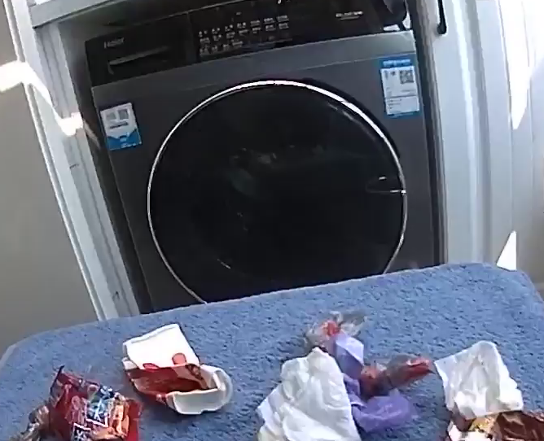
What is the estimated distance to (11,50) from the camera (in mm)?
772

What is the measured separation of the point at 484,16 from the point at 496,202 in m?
0.374

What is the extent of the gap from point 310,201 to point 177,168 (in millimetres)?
249

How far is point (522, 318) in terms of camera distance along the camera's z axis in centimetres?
42.2

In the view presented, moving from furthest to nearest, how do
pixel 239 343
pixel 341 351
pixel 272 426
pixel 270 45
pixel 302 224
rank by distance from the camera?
pixel 302 224, pixel 270 45, pixel 239 343, pixel 341 351, pixel 272 426

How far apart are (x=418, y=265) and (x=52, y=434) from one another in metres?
0.778

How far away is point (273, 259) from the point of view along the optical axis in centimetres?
95.5

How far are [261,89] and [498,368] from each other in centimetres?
65.0

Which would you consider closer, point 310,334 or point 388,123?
point 310,334

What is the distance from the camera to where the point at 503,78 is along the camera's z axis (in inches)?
34.26

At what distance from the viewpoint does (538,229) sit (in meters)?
0.972

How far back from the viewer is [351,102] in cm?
86.4

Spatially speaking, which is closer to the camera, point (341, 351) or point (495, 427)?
point (495, 427)

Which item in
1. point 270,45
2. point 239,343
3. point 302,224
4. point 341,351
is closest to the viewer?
point 341,351

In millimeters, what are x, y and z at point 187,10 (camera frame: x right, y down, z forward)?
(-149, -396, 866)

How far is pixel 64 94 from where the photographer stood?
90.4 centimetres

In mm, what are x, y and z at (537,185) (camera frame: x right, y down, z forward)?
(549, -95, 939)

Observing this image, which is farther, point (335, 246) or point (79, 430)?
point (335, 246)

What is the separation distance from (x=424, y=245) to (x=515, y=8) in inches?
20.30

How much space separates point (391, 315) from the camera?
0.467 m

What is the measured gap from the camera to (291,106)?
855mm

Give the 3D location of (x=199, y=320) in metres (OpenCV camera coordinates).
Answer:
(-0.078, 0.105, 0.520)

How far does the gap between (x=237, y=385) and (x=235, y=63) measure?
1.982 feet
